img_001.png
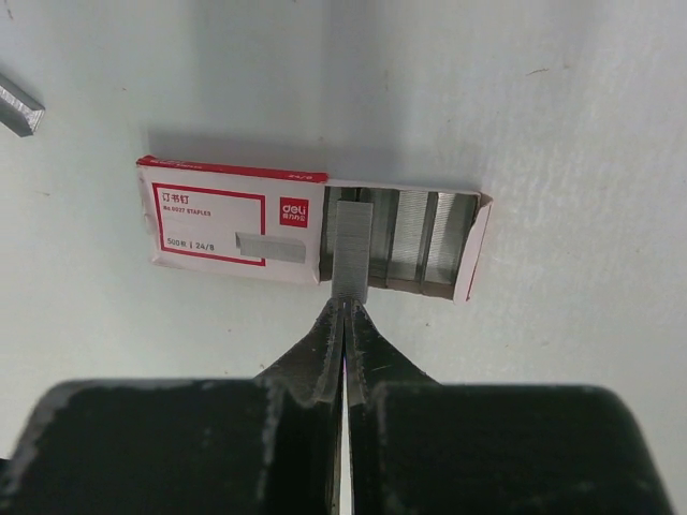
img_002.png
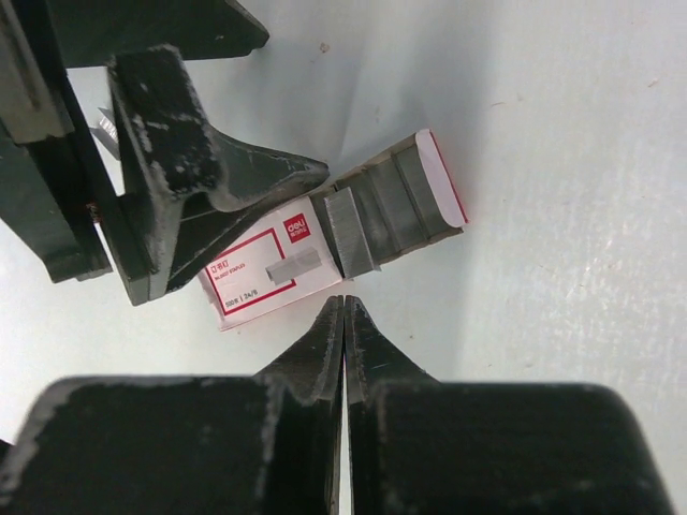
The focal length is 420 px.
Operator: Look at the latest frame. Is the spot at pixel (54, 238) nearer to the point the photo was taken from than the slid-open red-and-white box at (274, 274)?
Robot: Yep
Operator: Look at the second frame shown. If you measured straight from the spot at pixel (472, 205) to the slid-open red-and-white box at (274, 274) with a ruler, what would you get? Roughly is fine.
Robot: Around 9 cm
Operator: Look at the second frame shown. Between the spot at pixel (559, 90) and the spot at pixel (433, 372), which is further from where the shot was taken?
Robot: The spot at pixel (433, 372)
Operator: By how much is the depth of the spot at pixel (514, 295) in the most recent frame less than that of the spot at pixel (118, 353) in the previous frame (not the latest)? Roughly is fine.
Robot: 4 cm
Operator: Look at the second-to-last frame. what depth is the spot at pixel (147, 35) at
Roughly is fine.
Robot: Around 14 cm
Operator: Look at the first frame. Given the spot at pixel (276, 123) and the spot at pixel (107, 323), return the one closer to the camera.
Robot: The spot at pixel (276, 123)
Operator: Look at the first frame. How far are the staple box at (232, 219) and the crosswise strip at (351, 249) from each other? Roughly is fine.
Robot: Around 4 cm
